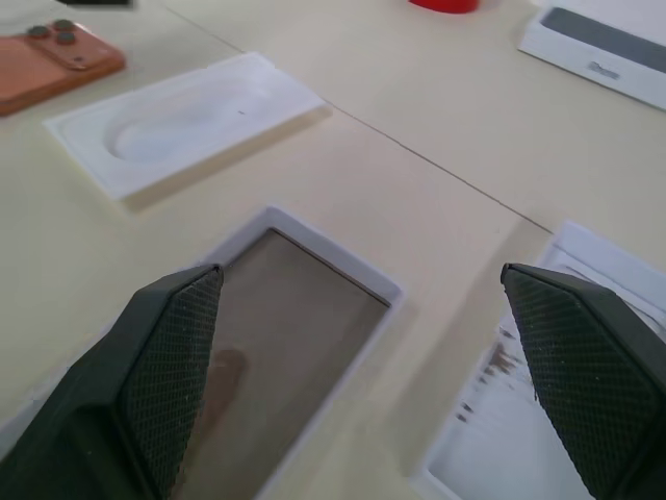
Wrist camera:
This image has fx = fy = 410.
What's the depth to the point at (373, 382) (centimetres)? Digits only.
18
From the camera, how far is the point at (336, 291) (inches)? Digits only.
8
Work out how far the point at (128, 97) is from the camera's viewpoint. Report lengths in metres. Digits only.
0.28
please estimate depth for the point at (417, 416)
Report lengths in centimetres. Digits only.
17
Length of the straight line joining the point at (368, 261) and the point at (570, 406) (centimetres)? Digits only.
15
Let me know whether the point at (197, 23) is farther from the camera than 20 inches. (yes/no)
no
